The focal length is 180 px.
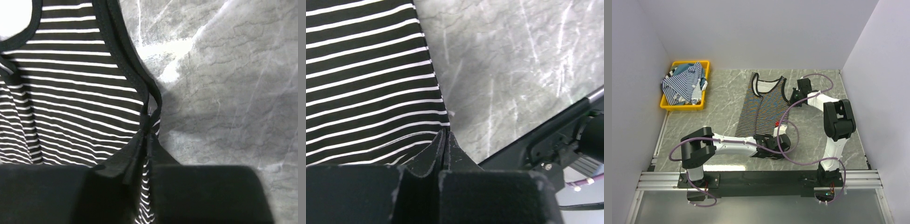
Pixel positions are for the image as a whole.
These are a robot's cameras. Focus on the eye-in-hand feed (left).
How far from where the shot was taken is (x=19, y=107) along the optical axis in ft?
0.695

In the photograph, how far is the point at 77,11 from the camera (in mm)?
152

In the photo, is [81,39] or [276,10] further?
[81,39]

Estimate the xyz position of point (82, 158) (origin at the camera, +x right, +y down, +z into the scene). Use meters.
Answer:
(-0.086, 0.057, 0.221)

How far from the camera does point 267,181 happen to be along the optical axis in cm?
14.0

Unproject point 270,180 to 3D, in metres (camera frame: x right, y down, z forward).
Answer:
(0.091, 0.053, 0.139)

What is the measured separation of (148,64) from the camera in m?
0.148

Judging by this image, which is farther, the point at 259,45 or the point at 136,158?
the point at 259,45

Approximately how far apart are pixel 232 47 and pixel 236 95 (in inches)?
1.30

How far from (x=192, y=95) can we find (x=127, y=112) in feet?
0.200

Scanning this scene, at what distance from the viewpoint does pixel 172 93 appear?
0.485 ft

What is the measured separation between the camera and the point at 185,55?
13.4cm

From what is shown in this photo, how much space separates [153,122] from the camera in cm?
14.9

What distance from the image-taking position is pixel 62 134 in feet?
0.714

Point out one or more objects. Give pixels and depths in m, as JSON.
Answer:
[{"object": "strap", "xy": [159, 99], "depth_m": 0.152}]

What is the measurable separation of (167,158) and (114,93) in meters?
0.098

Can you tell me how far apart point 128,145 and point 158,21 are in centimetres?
9.1

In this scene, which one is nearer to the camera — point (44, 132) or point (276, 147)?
point (276, 147)
